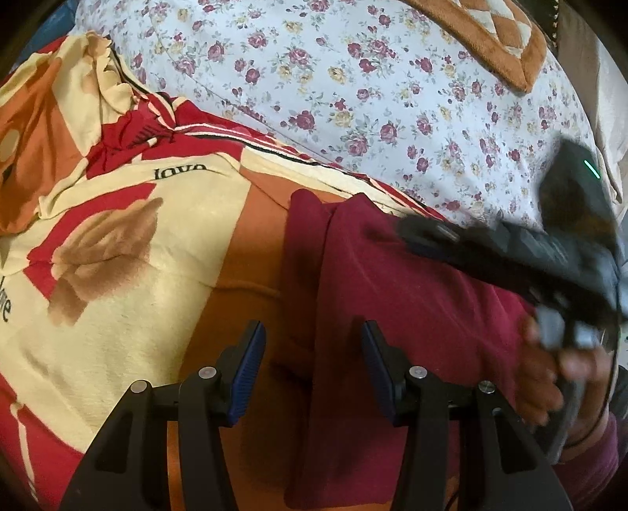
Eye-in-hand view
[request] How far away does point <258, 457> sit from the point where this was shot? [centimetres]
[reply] 9.3 cm
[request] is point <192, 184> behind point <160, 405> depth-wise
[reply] yes
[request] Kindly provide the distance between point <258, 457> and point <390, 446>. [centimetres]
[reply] 6.7 cm
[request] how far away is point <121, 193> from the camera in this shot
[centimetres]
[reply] 15.6 cm
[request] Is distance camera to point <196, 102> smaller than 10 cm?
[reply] no
